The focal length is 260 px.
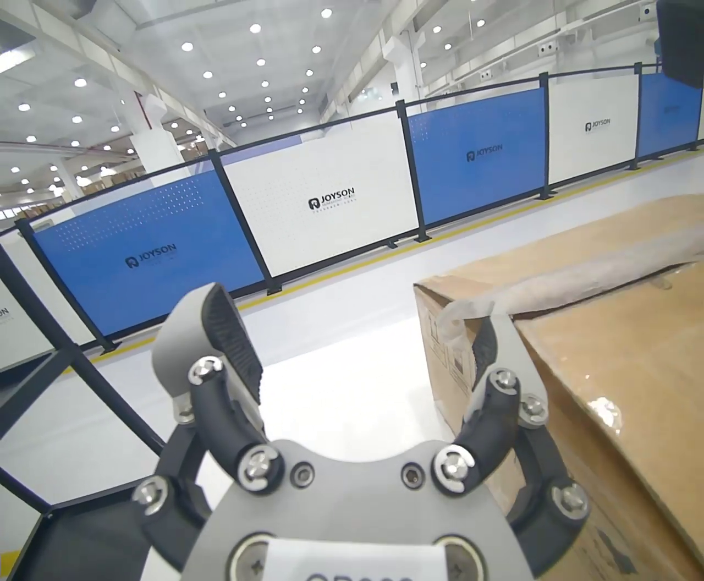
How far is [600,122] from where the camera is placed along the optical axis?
99.14 inches

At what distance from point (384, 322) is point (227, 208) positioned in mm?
1582

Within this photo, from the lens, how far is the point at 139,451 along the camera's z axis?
41.99 inches

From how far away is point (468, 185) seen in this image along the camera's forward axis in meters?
2.488

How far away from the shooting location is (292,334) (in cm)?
166.4

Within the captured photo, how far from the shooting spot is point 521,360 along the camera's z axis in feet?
0.308

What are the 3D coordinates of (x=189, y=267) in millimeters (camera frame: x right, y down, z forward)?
(-1434, -200, 2176)

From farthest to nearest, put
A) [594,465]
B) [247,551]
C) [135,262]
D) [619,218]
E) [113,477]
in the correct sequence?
[135,262], [113,477], [619,218], [594,465], [247,551]

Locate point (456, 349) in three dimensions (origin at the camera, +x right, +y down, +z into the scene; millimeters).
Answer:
(68, 40, 181)

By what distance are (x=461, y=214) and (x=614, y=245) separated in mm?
2637

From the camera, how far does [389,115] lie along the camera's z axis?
2101 millimetres

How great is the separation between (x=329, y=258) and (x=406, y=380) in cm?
214.4

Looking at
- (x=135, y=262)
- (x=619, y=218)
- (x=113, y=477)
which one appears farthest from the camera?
(x=135, y=262)

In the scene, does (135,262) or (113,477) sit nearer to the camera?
(113,477)

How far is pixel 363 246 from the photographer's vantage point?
2.460 metres

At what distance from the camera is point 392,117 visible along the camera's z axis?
6.932 feet

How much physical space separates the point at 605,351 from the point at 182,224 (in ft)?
8.300

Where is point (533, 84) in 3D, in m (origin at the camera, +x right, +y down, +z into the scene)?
(1.602, -1.906, 2.269)

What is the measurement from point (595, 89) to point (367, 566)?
154.09 inches

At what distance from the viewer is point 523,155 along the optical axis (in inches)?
98.41

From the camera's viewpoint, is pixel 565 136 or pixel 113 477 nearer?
pixel 113 477

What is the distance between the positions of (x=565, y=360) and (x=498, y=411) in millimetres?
49
